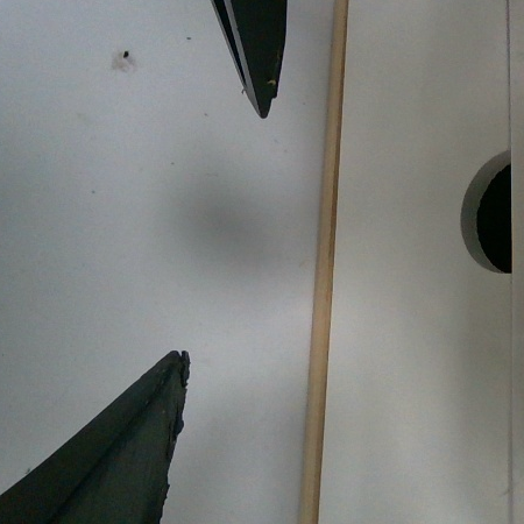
**How far are the fingers' ends from the notch at (491, 216)? No need to be exact. Use a full sentence.**
Measured from the fingertips, the notch at (491, 216) is 8 cm away.

